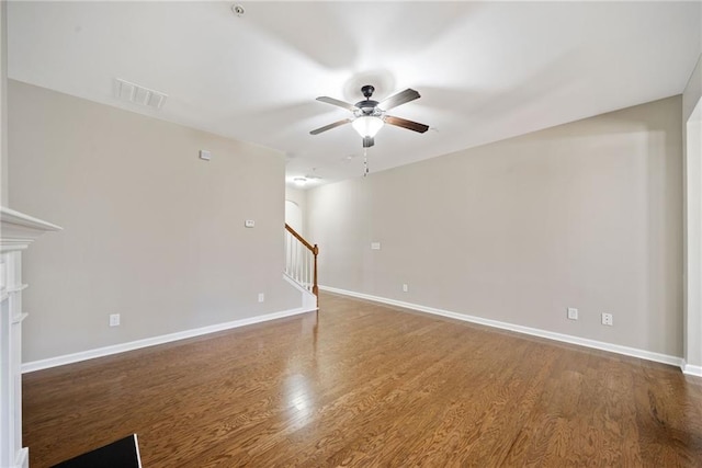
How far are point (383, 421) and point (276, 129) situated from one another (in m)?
3.30

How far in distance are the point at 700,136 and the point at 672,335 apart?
1.91m

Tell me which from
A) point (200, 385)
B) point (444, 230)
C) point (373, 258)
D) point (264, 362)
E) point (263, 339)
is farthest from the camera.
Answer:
point (373, 258)

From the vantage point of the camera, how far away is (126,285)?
308cm

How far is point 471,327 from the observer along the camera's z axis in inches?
156

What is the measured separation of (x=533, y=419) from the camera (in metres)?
1.94

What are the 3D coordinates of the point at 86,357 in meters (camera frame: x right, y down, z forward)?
(-2.64, 1.23, 2.83)

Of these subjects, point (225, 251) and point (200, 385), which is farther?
point (225, 251)

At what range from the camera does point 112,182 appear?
3.01m

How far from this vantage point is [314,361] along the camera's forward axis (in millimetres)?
2836

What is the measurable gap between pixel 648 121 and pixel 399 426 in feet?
12.5

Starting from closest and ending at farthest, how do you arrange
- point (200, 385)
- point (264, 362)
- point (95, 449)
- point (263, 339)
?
point (95, 449)
point (200, 385)
point (264, 362)
point (263, 339)

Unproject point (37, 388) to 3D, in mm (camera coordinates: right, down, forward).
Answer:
(-2506, 1237, 2271)

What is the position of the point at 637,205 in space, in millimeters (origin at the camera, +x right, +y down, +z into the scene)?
(3013, -300, 2982)

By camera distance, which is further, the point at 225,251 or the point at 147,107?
the point at 225,251

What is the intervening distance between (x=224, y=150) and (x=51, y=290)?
2321 millimetres

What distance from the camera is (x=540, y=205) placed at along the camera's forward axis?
3.64 metres

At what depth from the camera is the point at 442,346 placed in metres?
3.23

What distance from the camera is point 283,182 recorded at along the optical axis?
449cm

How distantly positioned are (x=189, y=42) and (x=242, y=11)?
1.85ft

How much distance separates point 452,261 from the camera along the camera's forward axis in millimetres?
4523

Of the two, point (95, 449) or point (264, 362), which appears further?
point (264, 362)

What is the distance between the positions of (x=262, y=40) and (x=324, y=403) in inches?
105
